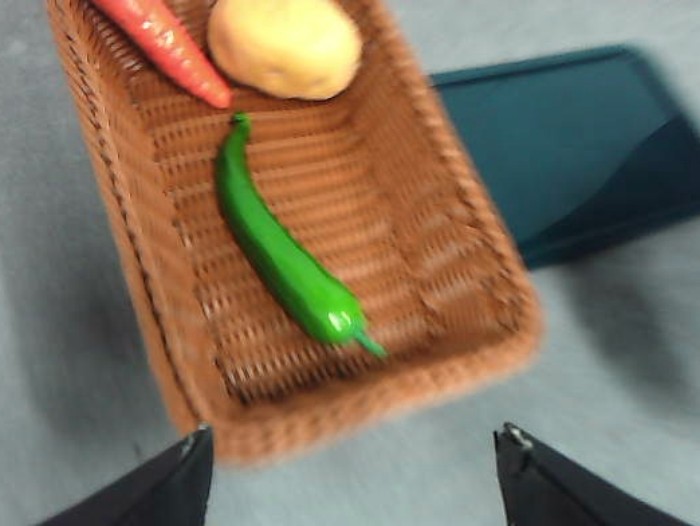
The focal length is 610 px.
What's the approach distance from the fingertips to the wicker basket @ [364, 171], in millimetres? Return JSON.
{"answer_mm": 289}
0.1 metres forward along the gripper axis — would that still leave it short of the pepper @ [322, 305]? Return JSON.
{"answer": true}
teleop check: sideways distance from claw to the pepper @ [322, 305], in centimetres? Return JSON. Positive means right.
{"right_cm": -1.8}
